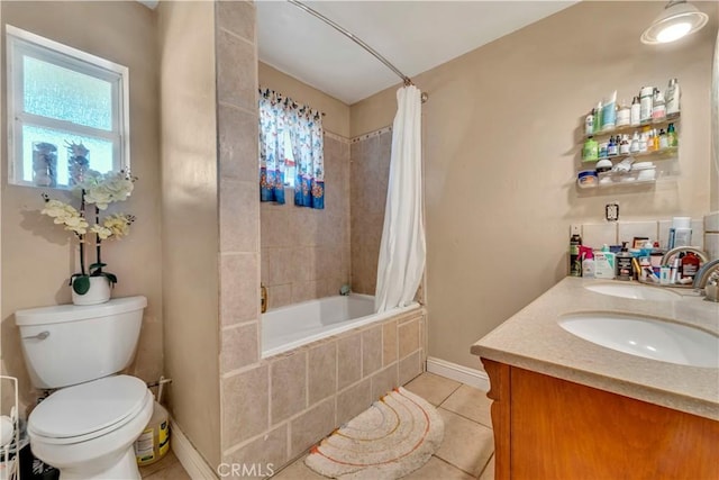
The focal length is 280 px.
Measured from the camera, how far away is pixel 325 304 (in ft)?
8.61

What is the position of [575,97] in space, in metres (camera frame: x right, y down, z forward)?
(1.26, -0.83, 1.62)

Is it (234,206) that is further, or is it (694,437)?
(234,206)

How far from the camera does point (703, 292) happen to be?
1.07 metres

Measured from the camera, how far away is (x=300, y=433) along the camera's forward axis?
1.38 metres

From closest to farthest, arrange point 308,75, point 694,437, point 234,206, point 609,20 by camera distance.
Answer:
point 694,437
point 234,206
point 609,20
point 308,75

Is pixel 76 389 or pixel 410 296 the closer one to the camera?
pixel 76 389

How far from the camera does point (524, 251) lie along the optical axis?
1.81m

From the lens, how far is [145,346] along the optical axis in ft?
5.40

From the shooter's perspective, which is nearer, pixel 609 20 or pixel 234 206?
pixel 234 206

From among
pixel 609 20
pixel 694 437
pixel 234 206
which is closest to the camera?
pixel 694 437

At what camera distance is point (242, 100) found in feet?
3.88

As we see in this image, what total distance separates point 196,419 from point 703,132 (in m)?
2.72

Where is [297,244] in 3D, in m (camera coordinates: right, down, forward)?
(-0.56, 0.04, 2.48)

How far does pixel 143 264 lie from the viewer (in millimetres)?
1654

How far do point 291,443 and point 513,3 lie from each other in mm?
2710

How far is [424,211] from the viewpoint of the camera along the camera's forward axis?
2.29m

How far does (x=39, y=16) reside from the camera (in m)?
1.39

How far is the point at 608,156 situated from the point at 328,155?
82.8 inches

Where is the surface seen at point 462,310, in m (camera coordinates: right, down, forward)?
(0.78, 0.54, 2.10)

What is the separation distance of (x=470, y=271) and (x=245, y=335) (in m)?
1.59

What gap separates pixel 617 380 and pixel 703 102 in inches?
65.0

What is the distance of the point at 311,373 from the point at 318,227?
4.82ft
